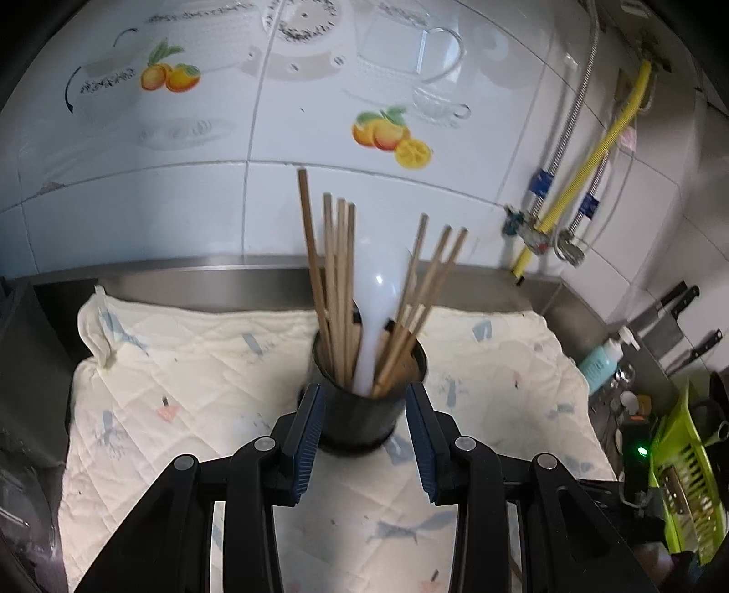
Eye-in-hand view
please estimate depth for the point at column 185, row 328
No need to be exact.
11 in
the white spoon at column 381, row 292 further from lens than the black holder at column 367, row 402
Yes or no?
yes
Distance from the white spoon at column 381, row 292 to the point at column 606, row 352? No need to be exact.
19 in
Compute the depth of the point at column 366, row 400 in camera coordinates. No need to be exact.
8 in
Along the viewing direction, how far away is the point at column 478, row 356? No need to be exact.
17 in
